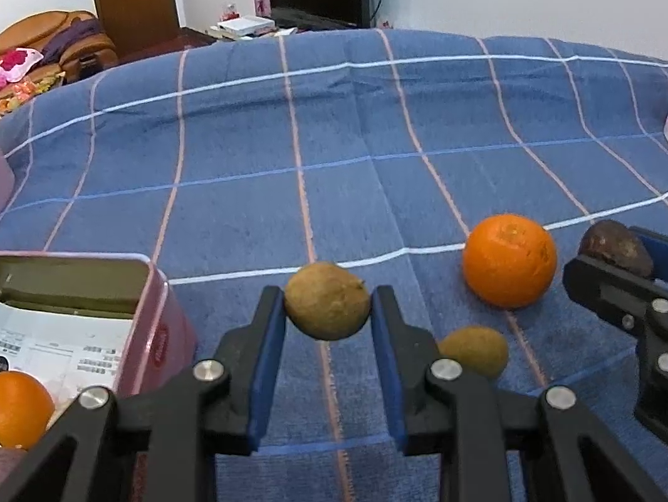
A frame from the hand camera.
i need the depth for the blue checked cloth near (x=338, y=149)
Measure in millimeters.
277 millimeters
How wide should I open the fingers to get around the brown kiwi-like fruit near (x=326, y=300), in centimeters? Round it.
3 centimeters
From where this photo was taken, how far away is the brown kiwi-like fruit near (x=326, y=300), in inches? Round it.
4 inches
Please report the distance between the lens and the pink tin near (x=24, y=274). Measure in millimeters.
154 millimeters
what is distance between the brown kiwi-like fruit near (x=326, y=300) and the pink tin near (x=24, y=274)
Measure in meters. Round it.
0.17 meters
